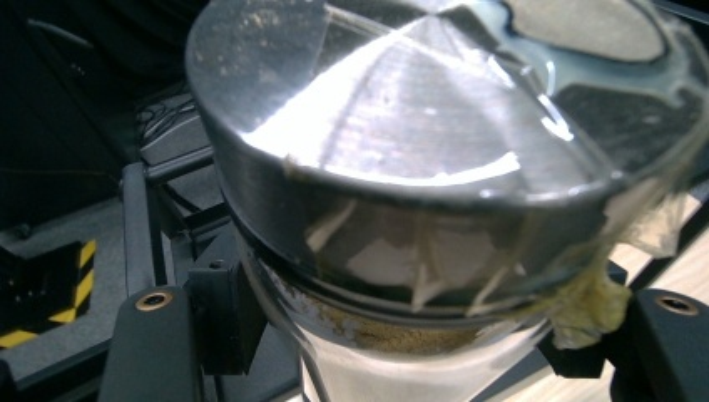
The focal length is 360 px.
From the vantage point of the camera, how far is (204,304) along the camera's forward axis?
76 millimetres

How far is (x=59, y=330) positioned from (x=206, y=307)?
4.928 feet

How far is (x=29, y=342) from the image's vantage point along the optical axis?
1.163 metres

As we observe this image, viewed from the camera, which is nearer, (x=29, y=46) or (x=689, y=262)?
(x=689, y=262)

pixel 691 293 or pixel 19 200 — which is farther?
pixel 19 200

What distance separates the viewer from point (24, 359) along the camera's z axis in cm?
113.0

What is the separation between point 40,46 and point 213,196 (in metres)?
0.717

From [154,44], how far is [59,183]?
2.593 ft

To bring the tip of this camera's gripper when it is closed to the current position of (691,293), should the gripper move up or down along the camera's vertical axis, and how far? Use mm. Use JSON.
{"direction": "down", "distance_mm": 110}

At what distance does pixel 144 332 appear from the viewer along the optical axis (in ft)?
0.199

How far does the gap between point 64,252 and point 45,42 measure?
2.480 feet

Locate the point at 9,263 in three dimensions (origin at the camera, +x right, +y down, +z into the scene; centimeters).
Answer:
(-114.4, 20.7, 119.4)

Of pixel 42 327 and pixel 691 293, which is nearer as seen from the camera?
pixel 691 293

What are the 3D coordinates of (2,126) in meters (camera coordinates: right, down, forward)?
(-1.147, -0.244, 1.176)

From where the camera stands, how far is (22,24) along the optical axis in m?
1.035

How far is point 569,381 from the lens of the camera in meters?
0.410

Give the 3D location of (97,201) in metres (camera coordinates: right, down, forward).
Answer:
(-1.086, 0.002, 1.523)

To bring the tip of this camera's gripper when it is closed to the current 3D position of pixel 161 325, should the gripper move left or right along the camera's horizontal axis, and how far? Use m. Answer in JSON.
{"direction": "left", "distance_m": 0.043}

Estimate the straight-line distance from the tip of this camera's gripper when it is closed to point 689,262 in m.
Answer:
0.580

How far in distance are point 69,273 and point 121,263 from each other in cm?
18.6

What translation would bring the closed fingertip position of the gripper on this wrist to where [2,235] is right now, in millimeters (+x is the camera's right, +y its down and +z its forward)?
(-1419, 128, 1330)

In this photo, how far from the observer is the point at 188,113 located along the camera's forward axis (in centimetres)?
192.4

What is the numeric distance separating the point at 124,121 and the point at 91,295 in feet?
2.664

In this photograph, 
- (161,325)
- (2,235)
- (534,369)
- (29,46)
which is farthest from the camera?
(2,235)

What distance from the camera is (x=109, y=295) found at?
1.248 meters

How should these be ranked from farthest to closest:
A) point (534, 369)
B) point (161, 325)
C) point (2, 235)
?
point (2, 235), point (534, 369), point (161, 325)

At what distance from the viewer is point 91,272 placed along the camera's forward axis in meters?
1.315
